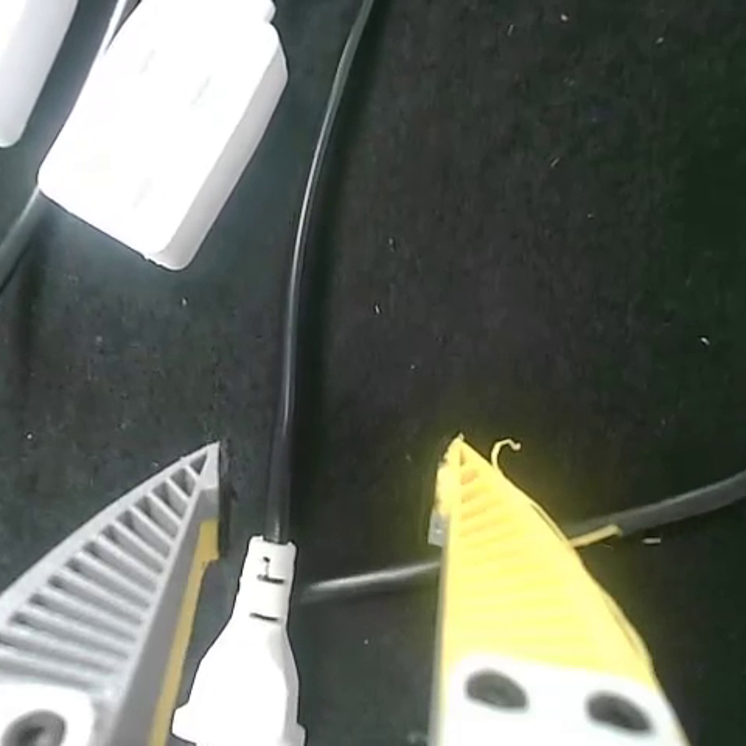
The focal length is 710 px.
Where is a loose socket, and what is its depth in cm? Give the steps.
Pixel: (165, 134)
Edge pixels: (95, 64), (253, 155)
Apparent span = sqrt((253 - 95)^2 + (155 - 64)^2) = 182 px
Real span: about 3.3 cm
Distance = focal length * real span / apparent span = 710 * 3.3 / 182 = 12.9 cm
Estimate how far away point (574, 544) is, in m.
0.140
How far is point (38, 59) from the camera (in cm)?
14.8
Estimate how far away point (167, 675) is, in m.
0.088
